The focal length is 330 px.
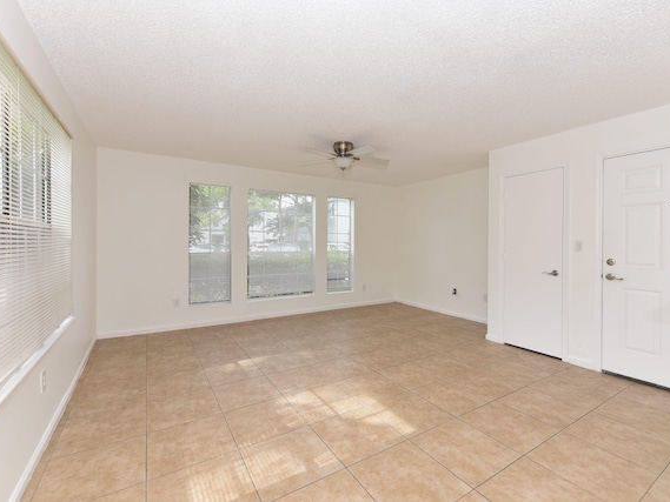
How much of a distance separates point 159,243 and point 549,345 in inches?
197

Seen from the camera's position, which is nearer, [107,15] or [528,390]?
[107,15]

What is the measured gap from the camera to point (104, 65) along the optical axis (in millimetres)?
2258

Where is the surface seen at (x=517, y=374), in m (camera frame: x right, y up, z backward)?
(1.75, -1.18, -3.08)

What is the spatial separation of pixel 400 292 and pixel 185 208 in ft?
14.0

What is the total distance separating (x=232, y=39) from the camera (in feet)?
6.40

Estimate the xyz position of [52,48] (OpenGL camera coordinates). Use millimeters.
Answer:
(-1745, 1253, -2075)

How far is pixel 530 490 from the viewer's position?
164cm

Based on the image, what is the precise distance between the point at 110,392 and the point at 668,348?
472 centimetres

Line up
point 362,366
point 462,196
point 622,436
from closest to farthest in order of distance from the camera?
point 622,436 → point 362,366 → point 462,196

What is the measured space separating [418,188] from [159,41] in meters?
5.01

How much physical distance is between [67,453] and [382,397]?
6.79 feet

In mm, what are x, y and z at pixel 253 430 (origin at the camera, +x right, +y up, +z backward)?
(-541, -1206, -2210)

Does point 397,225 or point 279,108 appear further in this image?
point 397,225

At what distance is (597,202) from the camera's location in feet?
10.2

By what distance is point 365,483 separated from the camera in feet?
5.59

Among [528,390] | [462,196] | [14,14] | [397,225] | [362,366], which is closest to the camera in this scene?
[14,14]

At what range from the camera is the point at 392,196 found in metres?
6.71

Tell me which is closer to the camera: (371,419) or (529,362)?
(371,419)

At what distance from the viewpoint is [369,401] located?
2581 mm

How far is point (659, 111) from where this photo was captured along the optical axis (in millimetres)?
2736

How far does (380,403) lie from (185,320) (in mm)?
3341

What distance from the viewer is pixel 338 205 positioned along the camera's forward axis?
6.14 metres
